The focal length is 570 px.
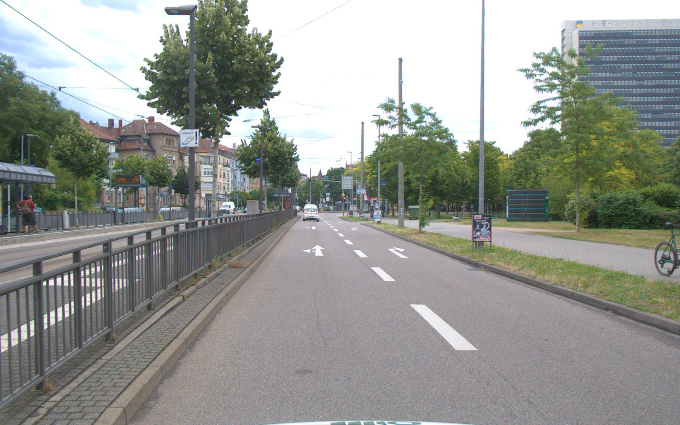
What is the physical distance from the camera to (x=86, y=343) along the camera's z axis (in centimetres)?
489

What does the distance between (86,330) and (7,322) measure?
1.30 m

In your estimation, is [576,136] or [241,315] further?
[576,136]

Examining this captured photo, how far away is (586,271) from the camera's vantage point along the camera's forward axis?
12.5 meters

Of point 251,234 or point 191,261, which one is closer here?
point 191,261

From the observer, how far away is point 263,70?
13.7m

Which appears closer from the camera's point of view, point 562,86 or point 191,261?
point 191,261

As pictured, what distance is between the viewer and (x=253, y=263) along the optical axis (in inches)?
526

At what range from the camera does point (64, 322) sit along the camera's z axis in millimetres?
4493

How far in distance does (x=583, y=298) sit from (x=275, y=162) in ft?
84.7

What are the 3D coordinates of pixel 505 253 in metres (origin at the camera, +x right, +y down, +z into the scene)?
(4.84, 1.28, 17.26)

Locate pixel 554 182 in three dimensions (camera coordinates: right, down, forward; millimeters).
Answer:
(20224, -2422, 55417)

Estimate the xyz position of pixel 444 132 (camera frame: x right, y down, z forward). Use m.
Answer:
(5.35, -3.94, 30.95)

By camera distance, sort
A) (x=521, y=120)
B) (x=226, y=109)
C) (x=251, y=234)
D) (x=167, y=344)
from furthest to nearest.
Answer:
(x=521, y=120) → (x=251, y=234) → (x=226, y=109) → (x=167, y=344)

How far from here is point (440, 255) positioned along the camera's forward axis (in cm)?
1896

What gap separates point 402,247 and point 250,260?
9.15 meters

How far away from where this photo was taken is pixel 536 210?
4725cm

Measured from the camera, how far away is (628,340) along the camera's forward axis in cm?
677

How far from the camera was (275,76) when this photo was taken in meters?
14.4

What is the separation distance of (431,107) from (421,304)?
2287 cm

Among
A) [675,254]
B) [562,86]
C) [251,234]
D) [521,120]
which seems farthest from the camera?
[521,120]

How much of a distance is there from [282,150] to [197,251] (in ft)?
78.4

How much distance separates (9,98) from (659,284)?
119ft
